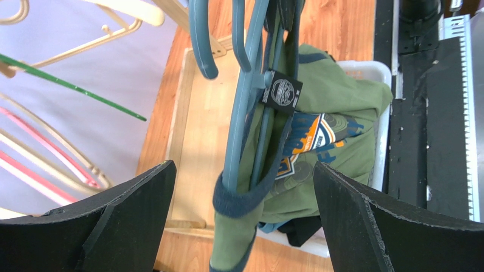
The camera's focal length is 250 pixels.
fingertip distance (the white basket near (363, 70))	16 in
